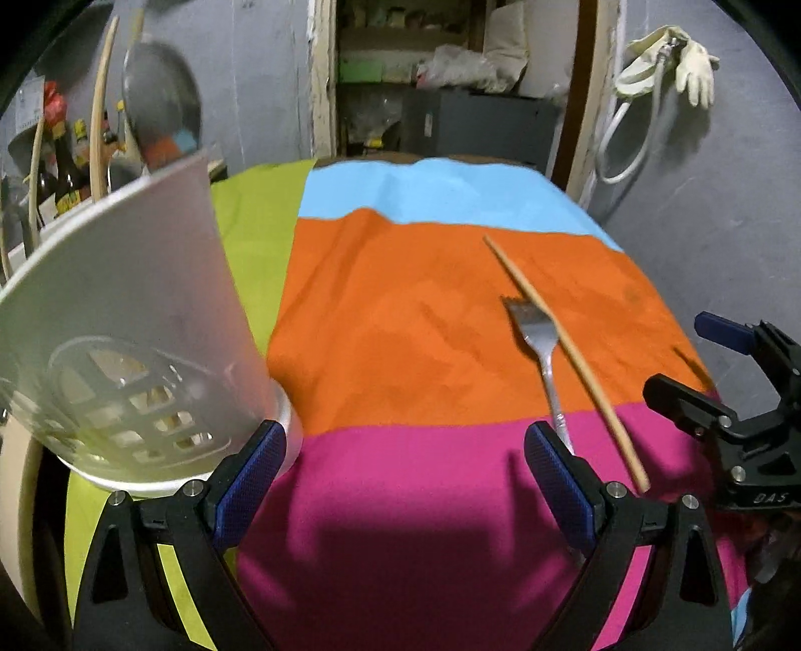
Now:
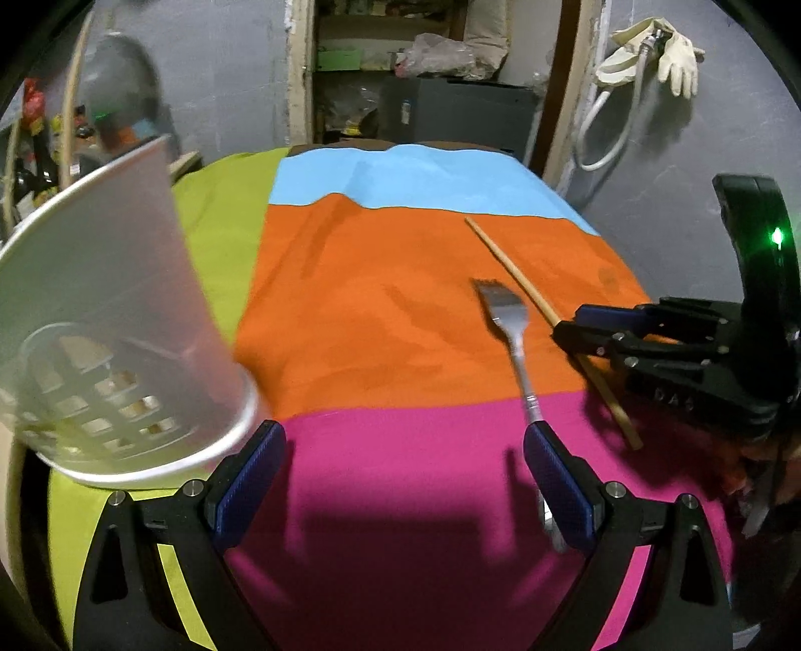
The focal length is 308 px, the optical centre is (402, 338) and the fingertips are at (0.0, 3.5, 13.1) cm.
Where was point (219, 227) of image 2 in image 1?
[248, 239]
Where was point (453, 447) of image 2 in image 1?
[481, 464]
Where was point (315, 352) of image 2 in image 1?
[347, 369]
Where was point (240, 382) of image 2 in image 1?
[272, 398]
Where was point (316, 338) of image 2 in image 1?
[349, 355]
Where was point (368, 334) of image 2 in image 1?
[399, 352]
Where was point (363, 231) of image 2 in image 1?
[393, 246]
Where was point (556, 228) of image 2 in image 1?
[582, 245]
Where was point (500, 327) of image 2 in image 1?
[530, 346]
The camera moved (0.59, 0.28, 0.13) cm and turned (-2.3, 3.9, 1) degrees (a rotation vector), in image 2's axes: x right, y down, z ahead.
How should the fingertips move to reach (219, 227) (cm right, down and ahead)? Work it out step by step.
Match in image 1: (248, 239)
Lens distortion: too large to triangulate
Depth ≈ 21.9 cm
Right of the camera ≈ -15.8 cm
Down from the camera ≈ -9.6 cm
Offset = (right, down, depth) - fingertips = (-15.8, -9.6, 21.9) - (0.0, 3.5, 13.1) = (-15.8, -13.1, 8.8) cm
Between the fingers? no
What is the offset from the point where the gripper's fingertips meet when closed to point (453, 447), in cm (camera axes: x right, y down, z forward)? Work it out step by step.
Match in image 1: (481, 464)
Lens distortion: small
With the camera's turn undone = (481, 464) rotated by (2.3, -3.9, -1) degrees = (460, 447)
Disparity in x = 460 - 453 = 7 px, too small to triangulate
Depth ≈ 13.2 cm
Right of the camera ≈ 2.3 cm
Down from the camera ≈ 5.0 cm
Offset = (right, down, depth) - fingertips = (2.3, 5.0, 13.2) - (0.0, 3.5, 13.1) = (2.3, 1.5, 0.1) cm
Between the fingers? maybe
